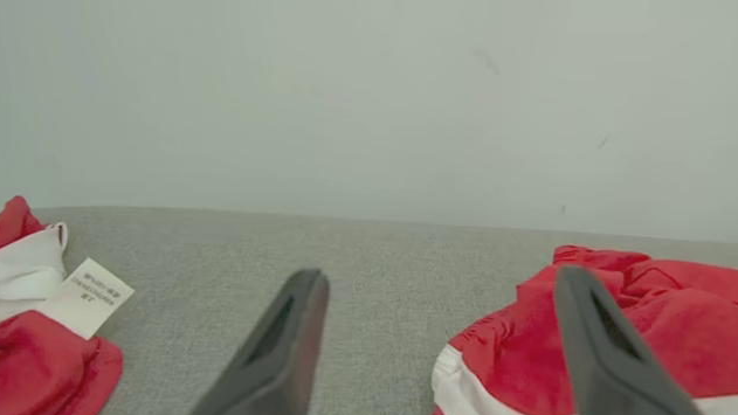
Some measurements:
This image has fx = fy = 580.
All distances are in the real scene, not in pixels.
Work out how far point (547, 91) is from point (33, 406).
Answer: 57.6 centimetres
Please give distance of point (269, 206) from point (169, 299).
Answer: 39.3 centimetres
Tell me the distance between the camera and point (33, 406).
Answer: 22.6 centimetres
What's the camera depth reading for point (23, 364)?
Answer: 24.8 centimetres
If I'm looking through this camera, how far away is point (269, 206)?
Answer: 71.1 centimetres
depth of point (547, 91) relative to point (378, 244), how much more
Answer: 25.5 centimetres
